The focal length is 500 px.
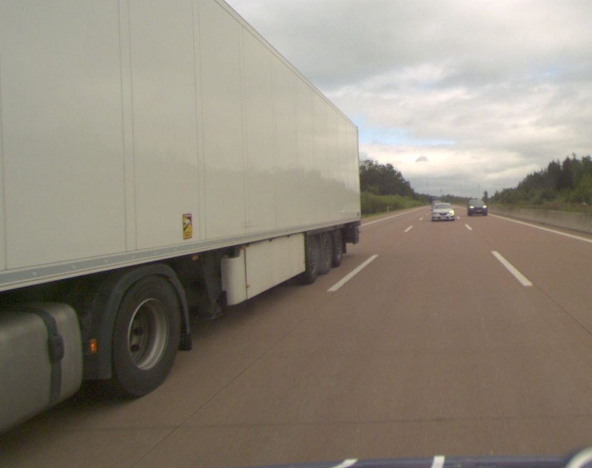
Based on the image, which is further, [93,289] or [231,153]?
[231,153]

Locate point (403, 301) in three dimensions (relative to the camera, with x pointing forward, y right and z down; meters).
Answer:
(8.35, 1.84, 1.14)

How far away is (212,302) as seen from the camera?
6.45 metres

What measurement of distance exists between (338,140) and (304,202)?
3575mm

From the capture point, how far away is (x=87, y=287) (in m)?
4.12

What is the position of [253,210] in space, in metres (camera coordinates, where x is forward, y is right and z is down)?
(7.02, -0.45, -0.33)

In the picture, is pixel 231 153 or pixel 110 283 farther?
pixel 231 153

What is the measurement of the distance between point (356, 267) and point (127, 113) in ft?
31.0

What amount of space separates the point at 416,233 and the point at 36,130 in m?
22.5

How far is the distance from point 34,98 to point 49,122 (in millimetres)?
171

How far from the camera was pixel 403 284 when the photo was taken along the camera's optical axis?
10.0 meters

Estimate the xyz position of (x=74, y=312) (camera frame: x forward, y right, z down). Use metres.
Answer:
(4.45, -1.55, 0.57)

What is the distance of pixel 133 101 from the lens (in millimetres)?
4549

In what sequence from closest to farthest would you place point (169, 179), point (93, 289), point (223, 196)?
point (93, 289), point (169, 179), point (223, 196)

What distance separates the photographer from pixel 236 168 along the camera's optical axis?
6.51 m

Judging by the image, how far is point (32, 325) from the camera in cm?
409

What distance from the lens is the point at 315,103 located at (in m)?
10.3

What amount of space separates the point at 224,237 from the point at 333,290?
427 centimetres

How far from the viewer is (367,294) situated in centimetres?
919

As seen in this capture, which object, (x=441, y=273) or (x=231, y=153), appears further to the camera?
(x=441, y=273)

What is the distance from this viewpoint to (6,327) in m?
3.89

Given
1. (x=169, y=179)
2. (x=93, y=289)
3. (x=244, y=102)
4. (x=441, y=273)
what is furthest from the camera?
(x=441, y=273)

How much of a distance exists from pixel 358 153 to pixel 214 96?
9710mm
